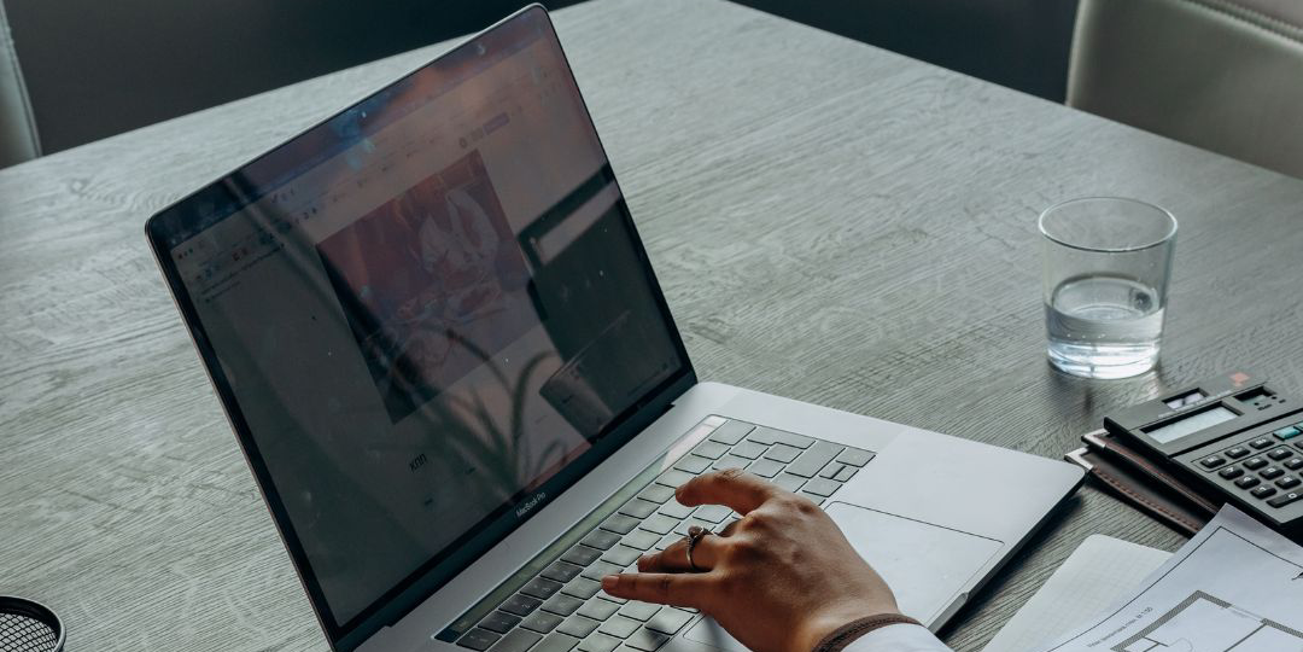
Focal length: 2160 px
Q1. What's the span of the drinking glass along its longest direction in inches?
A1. 4.2

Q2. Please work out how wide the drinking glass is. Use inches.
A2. 2.8

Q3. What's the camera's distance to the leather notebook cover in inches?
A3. 46.1

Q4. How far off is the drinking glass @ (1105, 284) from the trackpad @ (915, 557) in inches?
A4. 10.1

